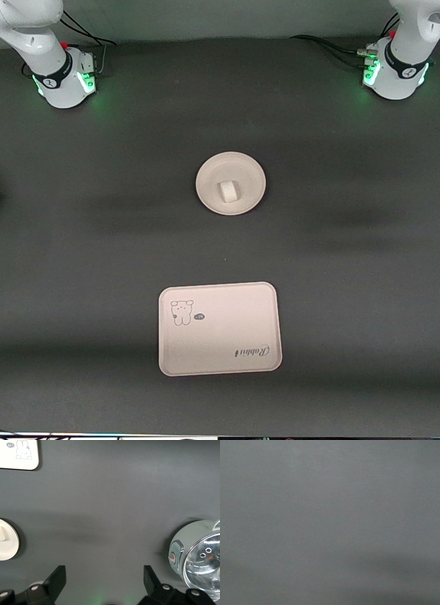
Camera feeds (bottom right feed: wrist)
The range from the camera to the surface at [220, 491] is 49 centimetres.
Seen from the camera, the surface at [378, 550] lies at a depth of 46 centimetres.
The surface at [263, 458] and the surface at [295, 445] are 6 centimetres apart.
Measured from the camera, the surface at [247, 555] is 50 centimetres away.
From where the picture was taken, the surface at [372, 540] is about 46 centimetres away.
